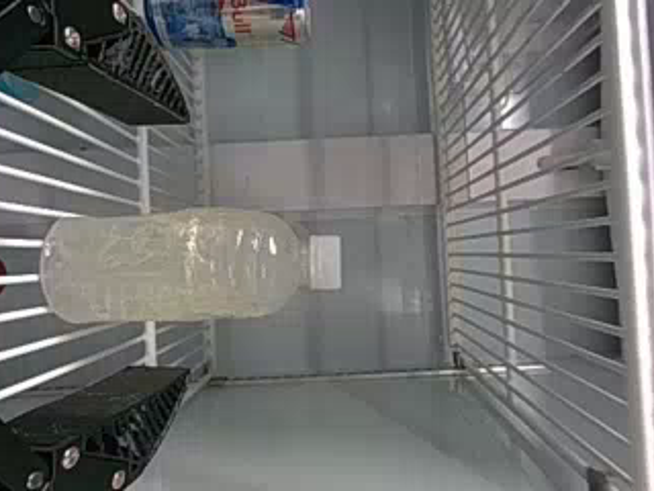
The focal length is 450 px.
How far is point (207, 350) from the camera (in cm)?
50.1
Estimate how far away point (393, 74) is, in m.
0.540
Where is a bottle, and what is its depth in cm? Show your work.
Pixel: (209, 262)
Edge pixels: (41, 268), (337, 261)
Size in the image = √((337 − 41)² + (268 − 261)²) = 296 px
True size ≈ 15.2 cm
Distance from the camera = focal length × true size ÷ size in the image = 450 × 15.2 ÷ 296 = 23.1 cm
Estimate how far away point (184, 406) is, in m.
0.416
